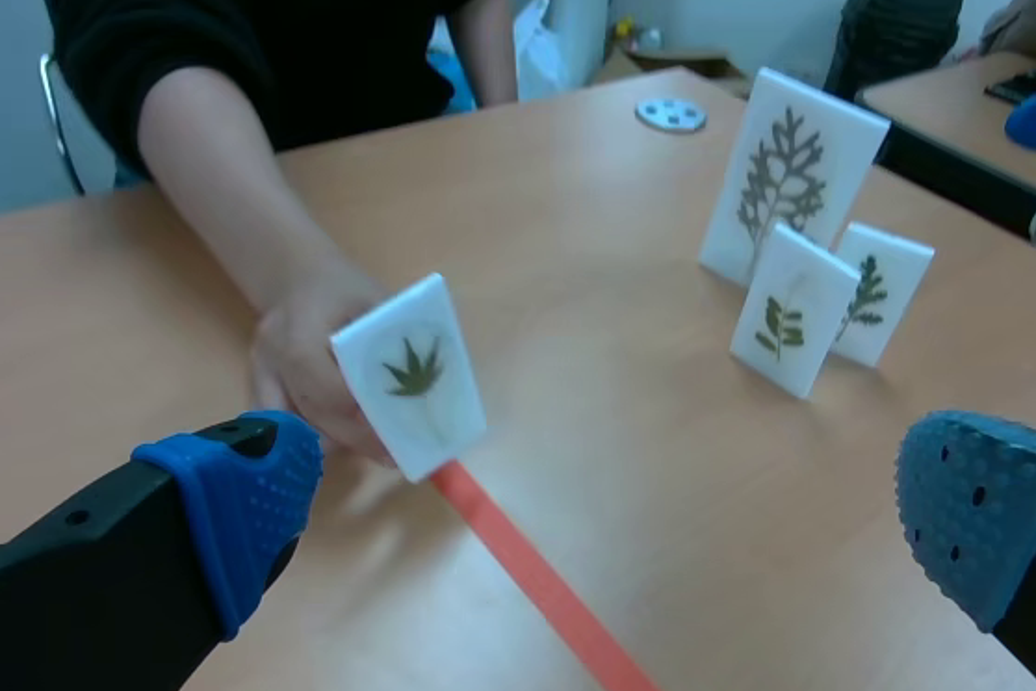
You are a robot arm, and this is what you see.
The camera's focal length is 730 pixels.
The white card @ <403, 359> is roughly 2.3 inches across.
